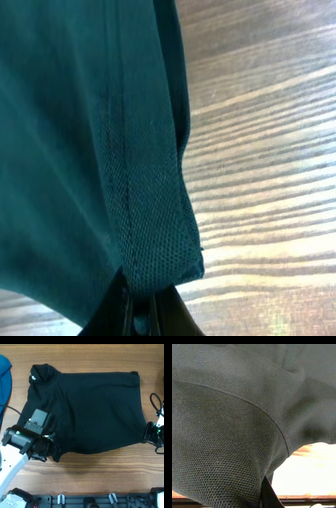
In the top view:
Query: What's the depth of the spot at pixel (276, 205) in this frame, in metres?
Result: 0.208 metres
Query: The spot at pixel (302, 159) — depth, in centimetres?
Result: 19.6 centimetres
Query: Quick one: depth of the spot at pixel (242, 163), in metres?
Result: 0.202 metres
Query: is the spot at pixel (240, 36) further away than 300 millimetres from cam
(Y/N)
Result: N
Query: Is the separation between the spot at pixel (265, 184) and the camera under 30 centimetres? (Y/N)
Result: Y
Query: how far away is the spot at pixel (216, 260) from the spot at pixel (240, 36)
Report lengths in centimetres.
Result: 15.4 centimetres
